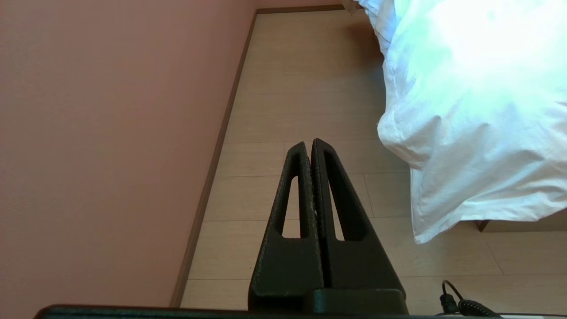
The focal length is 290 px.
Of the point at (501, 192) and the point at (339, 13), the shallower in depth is the point at (501, 192).
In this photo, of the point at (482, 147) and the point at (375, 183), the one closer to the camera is the point at (482, 147).
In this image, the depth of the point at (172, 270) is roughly 0.757 metres.
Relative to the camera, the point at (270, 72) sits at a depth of 1.690 metres.
